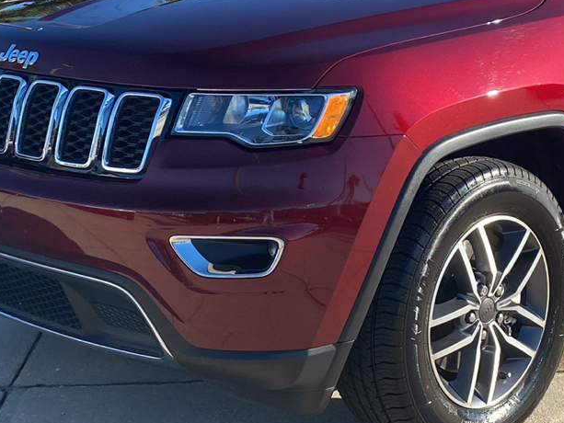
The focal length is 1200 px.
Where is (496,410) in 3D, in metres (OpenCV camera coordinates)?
(0.63, 0.58, 3.47)

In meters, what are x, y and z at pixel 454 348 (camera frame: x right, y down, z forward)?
(0.48, 0.38, 3.33)

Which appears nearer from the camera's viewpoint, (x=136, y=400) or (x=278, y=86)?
(x=278, y=86)

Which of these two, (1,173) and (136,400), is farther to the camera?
(136,400)

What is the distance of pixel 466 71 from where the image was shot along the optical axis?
3.15 meters

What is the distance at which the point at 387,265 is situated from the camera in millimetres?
3115

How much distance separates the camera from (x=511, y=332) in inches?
141

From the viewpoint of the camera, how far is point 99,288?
3.13 m

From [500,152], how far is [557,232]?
11.7 inches

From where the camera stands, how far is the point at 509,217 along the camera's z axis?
3.34m

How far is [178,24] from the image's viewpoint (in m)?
3.26

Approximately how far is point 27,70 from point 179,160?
63cm

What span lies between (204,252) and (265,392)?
418 millimetres

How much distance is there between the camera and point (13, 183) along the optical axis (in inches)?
129

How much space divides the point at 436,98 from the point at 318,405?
0.86 metres

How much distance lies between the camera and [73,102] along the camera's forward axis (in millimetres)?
3208

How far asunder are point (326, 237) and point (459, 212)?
427mm

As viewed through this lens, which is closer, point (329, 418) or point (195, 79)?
point (195, 79)

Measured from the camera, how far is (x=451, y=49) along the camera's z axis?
3.15 metres

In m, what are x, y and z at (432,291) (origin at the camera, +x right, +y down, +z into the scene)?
(0.40, 0.21, 3.17)

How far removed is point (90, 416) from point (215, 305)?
41.3 inches
